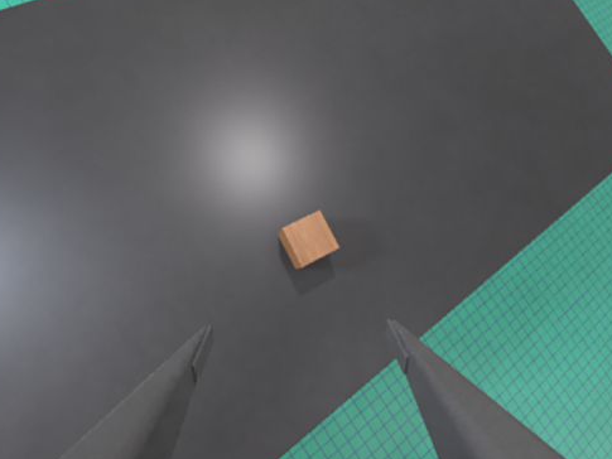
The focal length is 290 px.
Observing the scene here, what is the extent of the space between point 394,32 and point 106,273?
526mm

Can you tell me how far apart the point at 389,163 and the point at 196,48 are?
11.96 inches

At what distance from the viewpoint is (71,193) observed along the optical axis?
1.054ft

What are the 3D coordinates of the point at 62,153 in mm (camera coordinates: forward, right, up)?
(327, -278, 87)

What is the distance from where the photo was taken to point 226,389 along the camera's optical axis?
319 millimetres

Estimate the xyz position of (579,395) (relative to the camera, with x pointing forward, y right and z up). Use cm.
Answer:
(148.1, 142.2, -86.2)

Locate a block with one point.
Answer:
[308, 240]

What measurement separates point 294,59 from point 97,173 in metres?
0.296

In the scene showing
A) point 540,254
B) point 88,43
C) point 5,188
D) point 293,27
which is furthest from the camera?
point 540,254

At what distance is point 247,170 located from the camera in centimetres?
36.6

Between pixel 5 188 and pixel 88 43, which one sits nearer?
pixel 5 188

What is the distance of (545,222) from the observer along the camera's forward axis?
44.8 centimetres

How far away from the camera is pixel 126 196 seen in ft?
1.091

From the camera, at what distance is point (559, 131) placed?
486 millimetres

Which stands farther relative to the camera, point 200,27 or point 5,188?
point 200,27

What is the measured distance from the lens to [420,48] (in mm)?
456

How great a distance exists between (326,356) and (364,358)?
0.049 meters

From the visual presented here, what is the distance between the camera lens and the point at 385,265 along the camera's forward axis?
15.04 inches
